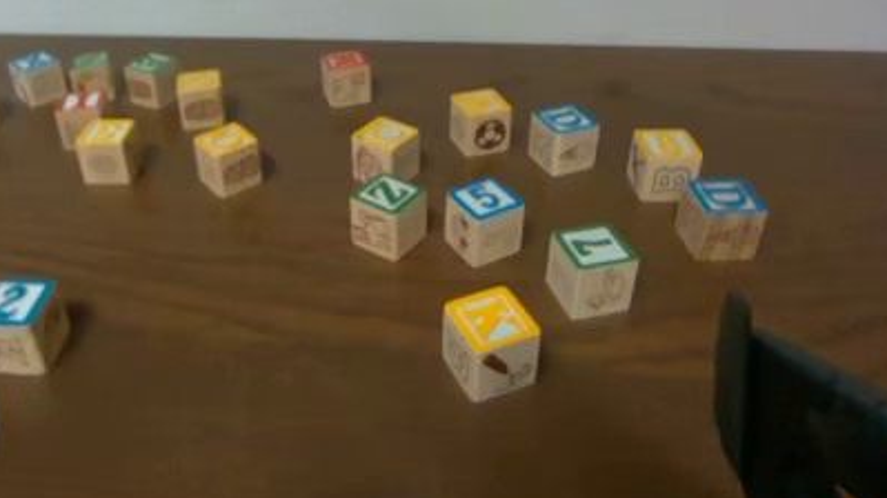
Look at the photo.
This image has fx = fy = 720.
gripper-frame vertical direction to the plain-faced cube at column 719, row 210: down
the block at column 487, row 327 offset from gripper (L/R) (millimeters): right by 59
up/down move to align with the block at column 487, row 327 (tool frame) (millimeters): down by 119
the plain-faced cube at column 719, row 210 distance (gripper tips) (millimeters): 318
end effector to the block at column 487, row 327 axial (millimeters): 165
